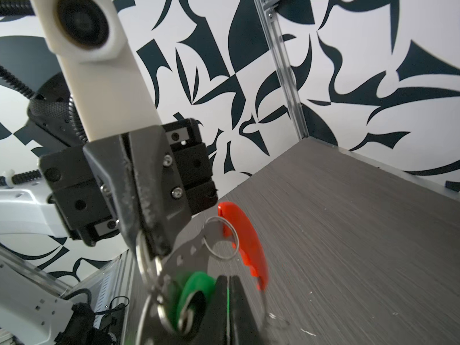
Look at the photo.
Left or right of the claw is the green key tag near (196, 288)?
left

